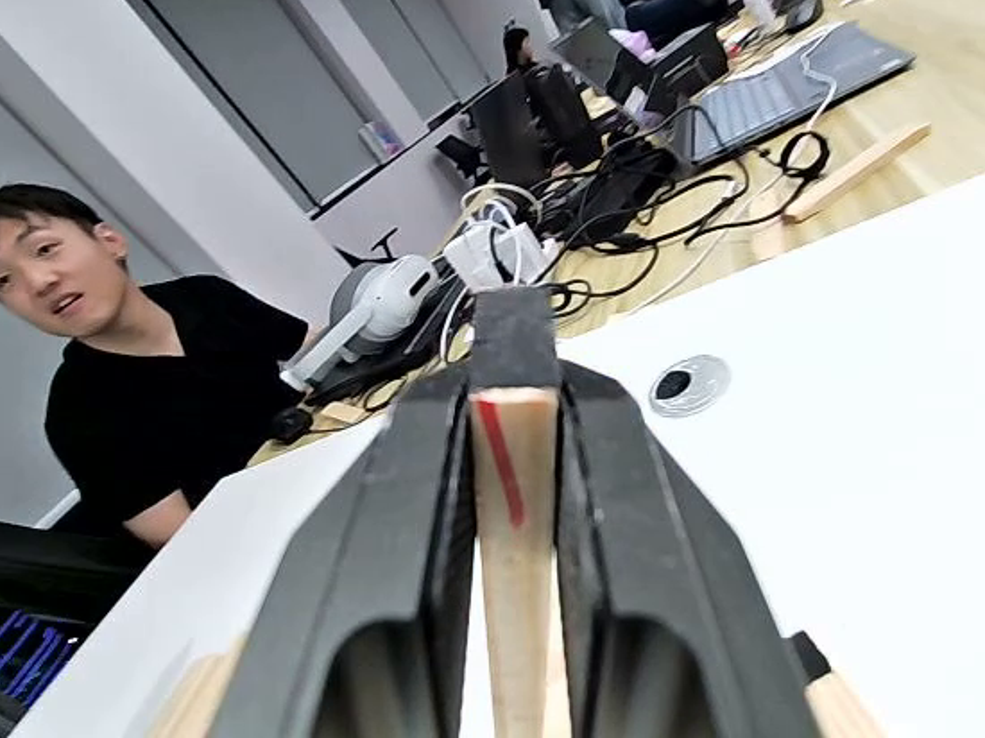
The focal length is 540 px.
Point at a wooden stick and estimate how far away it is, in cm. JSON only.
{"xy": [831, 187], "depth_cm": 45.5}
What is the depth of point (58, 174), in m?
1.532
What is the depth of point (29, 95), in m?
1.429
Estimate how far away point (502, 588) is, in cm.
9.5
